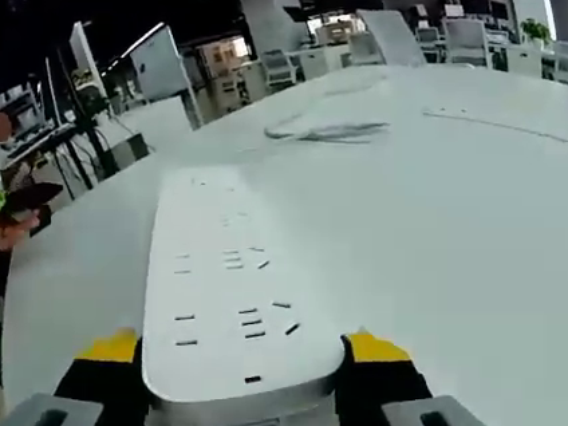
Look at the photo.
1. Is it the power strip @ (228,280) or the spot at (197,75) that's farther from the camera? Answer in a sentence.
The spot at (197,75) is more distant.
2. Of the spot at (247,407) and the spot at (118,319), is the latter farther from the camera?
yes
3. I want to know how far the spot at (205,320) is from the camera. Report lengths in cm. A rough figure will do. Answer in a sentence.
I'd estimate 9 cm.
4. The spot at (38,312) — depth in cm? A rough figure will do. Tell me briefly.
Around 17 cm.
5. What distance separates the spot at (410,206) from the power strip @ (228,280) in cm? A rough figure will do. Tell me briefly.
Straight line: 15 cm.
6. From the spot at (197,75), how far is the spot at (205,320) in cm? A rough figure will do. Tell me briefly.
612 cm or so.
